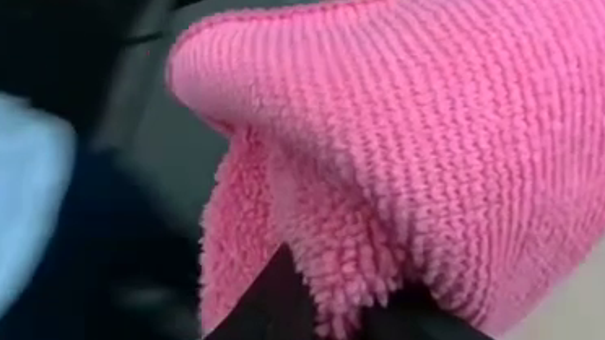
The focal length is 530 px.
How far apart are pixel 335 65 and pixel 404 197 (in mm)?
23

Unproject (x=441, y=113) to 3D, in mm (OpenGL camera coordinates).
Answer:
(20, 8, -78)

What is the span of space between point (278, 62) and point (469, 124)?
0.03 meters

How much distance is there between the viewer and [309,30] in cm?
8.8

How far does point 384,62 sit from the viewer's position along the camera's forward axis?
0.08 meters

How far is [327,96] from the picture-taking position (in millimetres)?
81

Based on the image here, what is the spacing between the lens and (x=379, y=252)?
0.265 feet

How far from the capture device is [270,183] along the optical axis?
3.98 inches

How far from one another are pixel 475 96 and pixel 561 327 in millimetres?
345

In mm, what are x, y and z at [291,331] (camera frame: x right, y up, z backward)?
(-1, -20, -67)

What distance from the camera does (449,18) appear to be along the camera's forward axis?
84 mm

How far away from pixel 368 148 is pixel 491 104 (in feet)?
0.06

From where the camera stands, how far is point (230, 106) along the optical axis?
91mm

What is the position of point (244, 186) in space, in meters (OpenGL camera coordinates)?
(-0.012, -0.003, -0.110)

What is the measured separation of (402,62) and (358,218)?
25 millimetres

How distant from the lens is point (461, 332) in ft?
0.22

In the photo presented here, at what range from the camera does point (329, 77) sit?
82 mm
